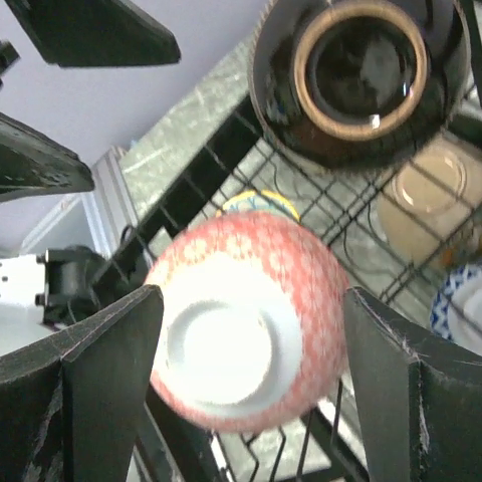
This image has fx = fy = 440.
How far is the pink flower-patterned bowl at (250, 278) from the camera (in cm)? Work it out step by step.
Physical span ≈ 10.1 cm
Edges: (247, 213), (247, 431)
Apparent span = 431 - 213 = 218 px
Depth = focal length * physical span / apparent span = 440 * 10.1 / 218 = 20.4 cm
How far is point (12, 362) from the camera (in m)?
0.081
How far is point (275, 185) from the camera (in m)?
0.537
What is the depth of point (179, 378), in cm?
18.4
